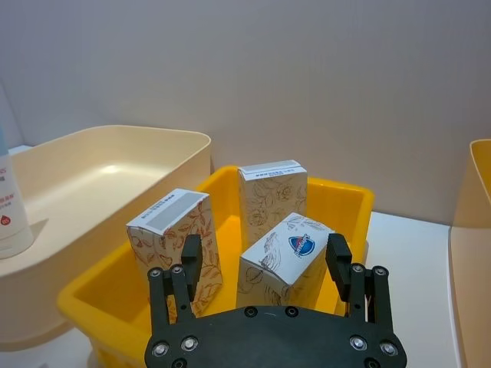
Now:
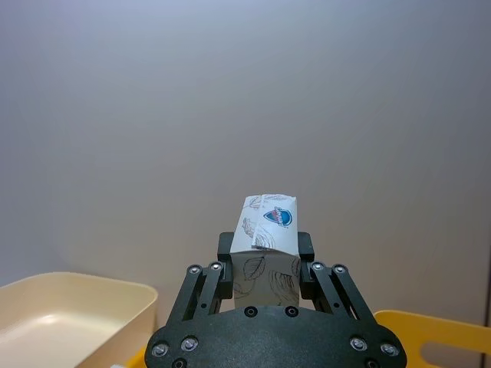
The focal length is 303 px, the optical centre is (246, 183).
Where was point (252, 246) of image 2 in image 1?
moved
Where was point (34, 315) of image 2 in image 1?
[95, 165]
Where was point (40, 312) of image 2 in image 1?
[100, 163]
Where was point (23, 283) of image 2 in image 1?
[77, 134]
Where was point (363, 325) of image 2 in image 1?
on the gripper
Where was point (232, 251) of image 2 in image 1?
moved
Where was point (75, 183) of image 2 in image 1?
[102, 22]
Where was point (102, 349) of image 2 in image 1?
[162, 182]
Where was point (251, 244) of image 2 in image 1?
moved
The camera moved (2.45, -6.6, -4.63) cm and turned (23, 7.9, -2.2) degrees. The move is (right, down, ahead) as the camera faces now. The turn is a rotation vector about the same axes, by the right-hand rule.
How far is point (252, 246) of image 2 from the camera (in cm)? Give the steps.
In image 1: it moved, so can't triangulate
Depth ≈ 15.2 cm
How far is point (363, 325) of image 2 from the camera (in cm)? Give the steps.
In image 1: it moves with the camera, so can't triangulate
Depth ≈ 11.5 cm
